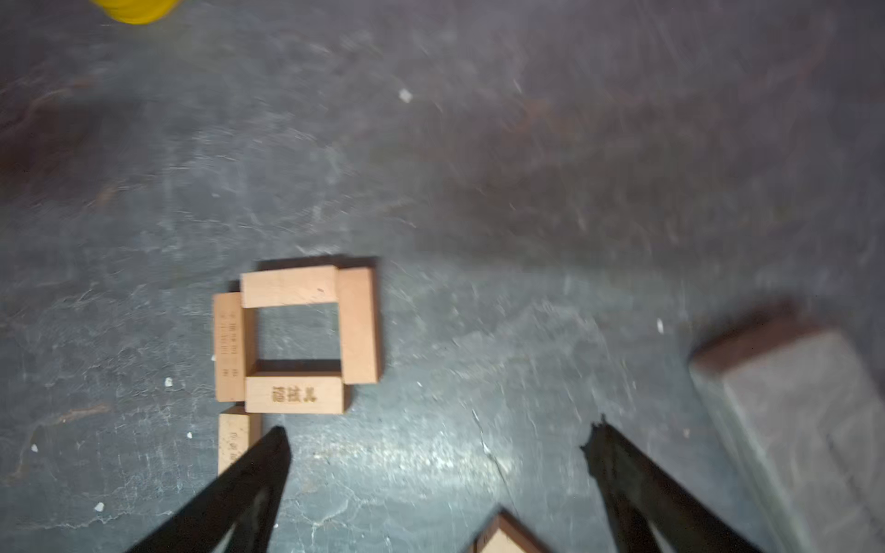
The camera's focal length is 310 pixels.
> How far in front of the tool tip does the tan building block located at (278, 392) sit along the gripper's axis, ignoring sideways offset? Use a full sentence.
The forward distance from the fingertips along the gripper's pointing direction to the tan building block located at (278, 392) is 10.0 centimeters.
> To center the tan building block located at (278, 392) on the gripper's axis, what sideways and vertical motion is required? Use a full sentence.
To line the gripper up with the tan building block located at (278, 392) in its own frame, it should move 11.6 centimeters to the left and 8.5 centimeters down.
